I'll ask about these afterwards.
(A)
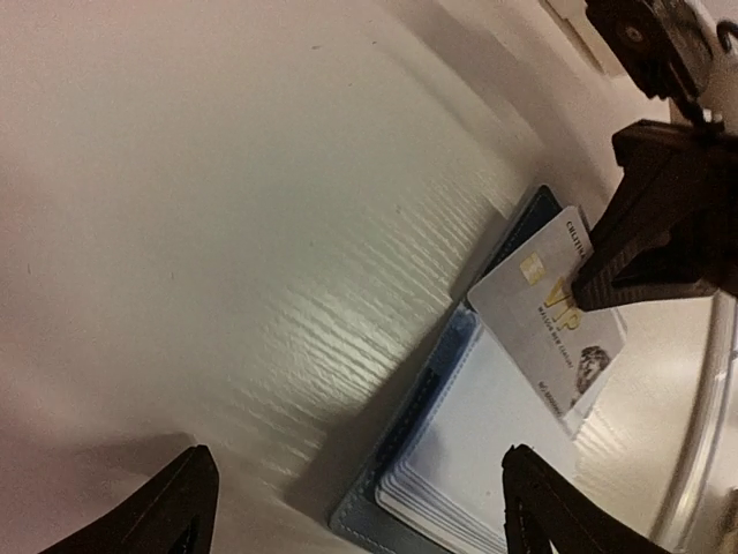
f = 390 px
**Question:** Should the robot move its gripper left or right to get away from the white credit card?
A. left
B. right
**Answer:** A

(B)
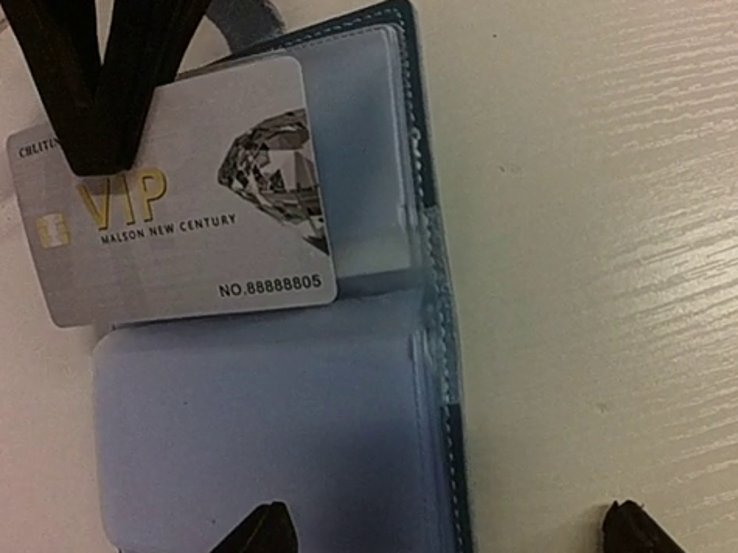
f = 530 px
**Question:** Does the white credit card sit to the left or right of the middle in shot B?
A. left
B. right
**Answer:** A

